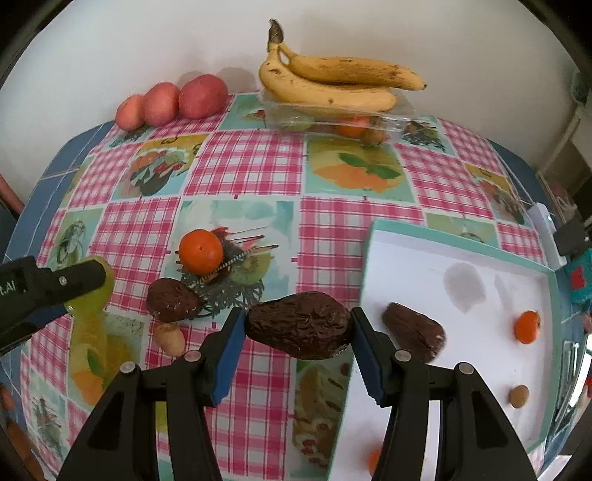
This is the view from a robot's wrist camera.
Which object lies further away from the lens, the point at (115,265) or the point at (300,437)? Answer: The point at (115,265)
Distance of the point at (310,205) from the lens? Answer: 20.2 centimetres
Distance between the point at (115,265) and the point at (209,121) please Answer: 24.1 centimetres
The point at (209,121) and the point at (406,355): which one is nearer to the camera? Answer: The point at (406,355)
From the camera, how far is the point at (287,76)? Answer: 18.9 centimetres
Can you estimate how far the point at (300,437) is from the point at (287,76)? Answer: 33.0 centimetres
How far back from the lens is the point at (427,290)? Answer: 16.9 centimetres
